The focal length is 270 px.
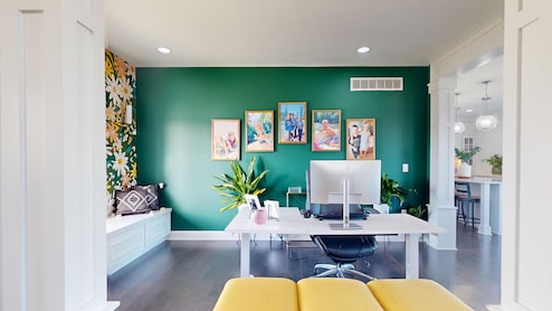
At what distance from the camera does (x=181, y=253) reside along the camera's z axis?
12.4 feet

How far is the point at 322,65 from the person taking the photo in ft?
14.5

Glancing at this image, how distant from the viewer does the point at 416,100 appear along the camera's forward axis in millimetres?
4416

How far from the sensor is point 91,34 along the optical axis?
3.12 feet

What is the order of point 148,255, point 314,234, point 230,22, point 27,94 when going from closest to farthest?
point 27,94
point 314,234
point 230,22
point 148,255

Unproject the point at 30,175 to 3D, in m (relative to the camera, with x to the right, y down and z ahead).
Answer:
(-0.72, 0.06, 0.81)

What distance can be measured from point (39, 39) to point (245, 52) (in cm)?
325

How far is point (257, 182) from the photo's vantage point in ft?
14.4

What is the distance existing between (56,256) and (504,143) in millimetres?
1451

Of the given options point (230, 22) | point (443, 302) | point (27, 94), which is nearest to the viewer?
point (27, 94)

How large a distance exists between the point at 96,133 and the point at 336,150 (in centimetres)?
382

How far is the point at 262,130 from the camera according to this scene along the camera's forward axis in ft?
14.6

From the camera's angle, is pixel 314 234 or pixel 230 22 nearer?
pixel 314 234

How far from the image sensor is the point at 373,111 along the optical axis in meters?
4.45

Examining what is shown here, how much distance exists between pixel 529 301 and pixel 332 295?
2.71 ft

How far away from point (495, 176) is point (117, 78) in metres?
7.71

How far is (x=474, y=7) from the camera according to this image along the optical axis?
2727mm

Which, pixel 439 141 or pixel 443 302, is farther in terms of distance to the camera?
pixel 439 141

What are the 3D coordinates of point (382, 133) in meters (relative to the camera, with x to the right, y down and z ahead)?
(1.75, -0.35, 4.43)

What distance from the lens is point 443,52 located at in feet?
12.6

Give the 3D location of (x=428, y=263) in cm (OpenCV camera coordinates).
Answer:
(196, 139, 339)

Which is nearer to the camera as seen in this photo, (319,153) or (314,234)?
(314,234)

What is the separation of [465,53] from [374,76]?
125cm
